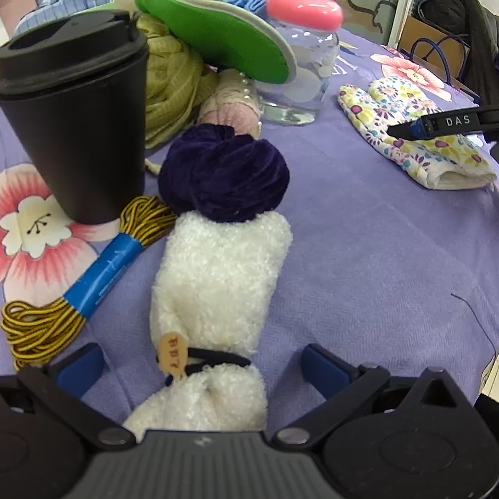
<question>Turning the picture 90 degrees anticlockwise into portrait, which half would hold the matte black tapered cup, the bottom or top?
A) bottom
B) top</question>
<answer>A)</answer>
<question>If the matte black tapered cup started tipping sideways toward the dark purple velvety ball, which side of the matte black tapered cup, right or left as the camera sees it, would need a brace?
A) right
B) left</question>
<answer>A)</answer>
